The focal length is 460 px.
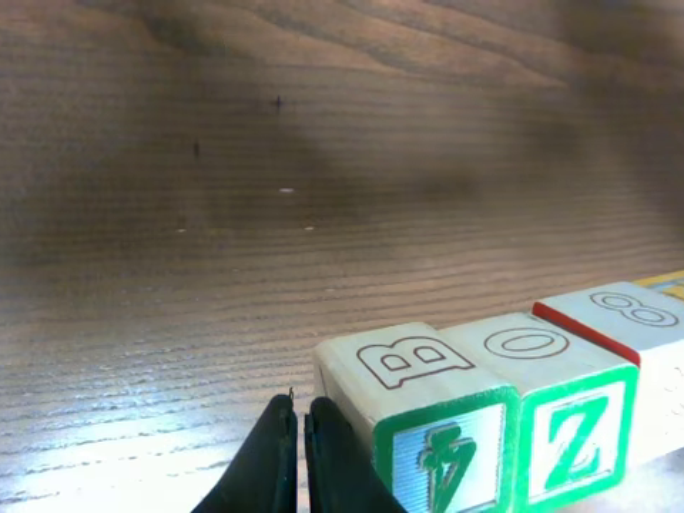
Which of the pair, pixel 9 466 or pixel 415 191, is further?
pixel 415 191

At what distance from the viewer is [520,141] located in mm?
239

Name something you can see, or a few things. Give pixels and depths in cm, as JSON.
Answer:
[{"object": "green-faced end block", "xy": [443, 449], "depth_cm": 8.1}]

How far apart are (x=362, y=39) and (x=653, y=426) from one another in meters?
0.17

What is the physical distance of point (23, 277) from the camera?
0.472ft

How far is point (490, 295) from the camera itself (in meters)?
0.23

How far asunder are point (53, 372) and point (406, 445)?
0.13 m

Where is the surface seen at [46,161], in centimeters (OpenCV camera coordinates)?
(-10.0, -3.2, 14.8)

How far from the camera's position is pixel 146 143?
16.2 centimetres

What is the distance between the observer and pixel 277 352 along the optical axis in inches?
7.11

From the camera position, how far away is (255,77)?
0.591 ft

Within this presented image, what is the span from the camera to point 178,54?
168 mm

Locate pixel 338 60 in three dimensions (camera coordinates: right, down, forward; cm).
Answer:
(-0.2, -8.3, 19.6)

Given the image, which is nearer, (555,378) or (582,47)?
(555,378)

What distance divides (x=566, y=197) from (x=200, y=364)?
0.661 feet

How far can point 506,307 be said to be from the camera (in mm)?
231

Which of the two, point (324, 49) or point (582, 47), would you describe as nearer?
point (324, 49)

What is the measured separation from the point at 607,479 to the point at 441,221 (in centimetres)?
13.3
